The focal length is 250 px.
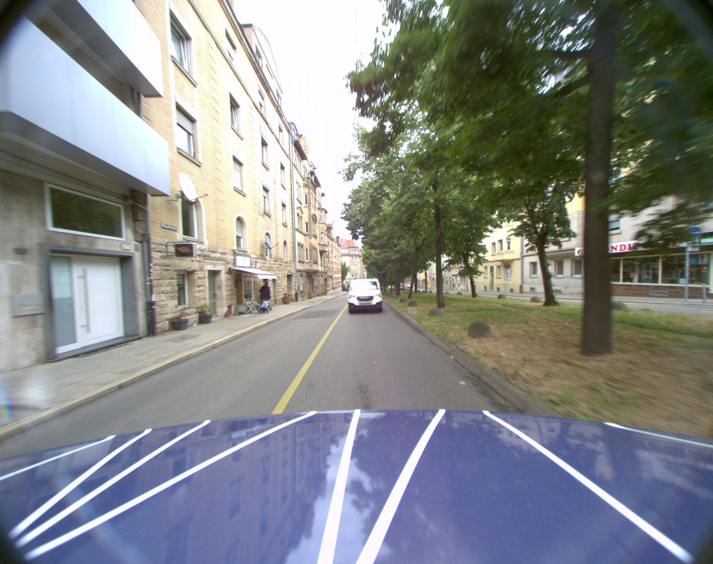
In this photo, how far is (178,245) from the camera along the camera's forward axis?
9104 millimetres

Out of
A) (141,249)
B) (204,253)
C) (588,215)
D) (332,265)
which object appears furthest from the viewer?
(332,265)

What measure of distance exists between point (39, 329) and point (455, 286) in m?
54.0

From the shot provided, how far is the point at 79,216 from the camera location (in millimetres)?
7213

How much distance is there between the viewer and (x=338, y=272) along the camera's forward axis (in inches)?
2267

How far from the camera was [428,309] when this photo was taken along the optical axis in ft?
41.2

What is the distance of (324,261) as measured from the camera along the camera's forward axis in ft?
134

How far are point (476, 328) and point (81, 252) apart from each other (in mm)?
10341

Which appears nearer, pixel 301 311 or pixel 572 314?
pixel 572 314

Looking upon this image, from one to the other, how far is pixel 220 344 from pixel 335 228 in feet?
162

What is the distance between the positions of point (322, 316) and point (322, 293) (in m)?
24.0

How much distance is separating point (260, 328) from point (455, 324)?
723 cm

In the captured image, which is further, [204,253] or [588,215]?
[204,253]

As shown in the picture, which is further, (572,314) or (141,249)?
(572,314)

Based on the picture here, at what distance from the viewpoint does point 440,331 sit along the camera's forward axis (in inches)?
280

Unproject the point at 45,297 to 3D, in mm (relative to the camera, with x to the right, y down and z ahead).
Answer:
(-6442, 255, 5161)

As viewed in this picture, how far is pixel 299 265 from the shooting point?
1009 inches

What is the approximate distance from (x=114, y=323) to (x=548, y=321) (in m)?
12.6

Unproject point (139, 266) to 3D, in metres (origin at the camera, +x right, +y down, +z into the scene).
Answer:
(-6.55, -0.55, 7.52)

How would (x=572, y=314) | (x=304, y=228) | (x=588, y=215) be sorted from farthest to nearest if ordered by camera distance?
(x=304, y=228) > (x=572, y=314) > (x=588, y=215)

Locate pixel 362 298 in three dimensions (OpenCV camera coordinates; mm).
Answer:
(213, 681, 12423)

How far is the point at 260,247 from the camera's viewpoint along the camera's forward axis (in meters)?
16.4

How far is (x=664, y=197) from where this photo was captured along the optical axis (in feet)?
7.92
